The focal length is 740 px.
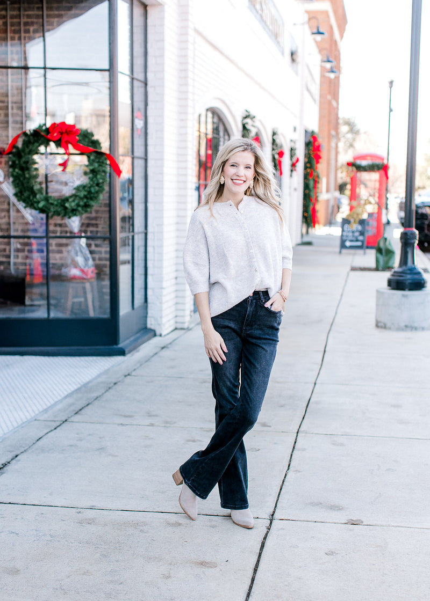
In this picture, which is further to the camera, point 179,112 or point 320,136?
point 320,136

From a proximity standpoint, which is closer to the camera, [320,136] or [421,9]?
[421,9]

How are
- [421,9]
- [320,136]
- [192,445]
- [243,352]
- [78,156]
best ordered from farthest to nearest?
[320,136] > [421,9] > [78,156] > [192,445] > [243,352]

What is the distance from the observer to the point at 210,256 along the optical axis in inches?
137

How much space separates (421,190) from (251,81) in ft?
208

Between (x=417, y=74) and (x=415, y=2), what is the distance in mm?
792

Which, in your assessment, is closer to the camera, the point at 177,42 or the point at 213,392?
the point at 213,392

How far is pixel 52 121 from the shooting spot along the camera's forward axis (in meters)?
7.10

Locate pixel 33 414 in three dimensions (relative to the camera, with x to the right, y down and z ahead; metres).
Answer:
(-1.33, 0.84, 5.41)

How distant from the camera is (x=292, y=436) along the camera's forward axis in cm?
489

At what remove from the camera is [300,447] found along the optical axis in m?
4.68

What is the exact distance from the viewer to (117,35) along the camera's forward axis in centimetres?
698

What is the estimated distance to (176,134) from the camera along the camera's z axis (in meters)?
8.65

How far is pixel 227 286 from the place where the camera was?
341 cm

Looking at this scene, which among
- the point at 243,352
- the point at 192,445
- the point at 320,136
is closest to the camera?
the point at 243,352

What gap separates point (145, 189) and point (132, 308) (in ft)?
4.36

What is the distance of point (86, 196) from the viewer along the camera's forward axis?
7105 millimetres

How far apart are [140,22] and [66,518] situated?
227 inches

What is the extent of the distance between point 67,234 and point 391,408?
3.56 m

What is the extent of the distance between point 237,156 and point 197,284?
62 centimetres

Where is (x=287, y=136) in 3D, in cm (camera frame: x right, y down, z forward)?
(193, -439, 1970)

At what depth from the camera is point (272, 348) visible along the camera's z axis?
3.50 m

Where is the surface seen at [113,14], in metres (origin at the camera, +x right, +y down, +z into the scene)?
(-0.95, -2.68, 6.89)
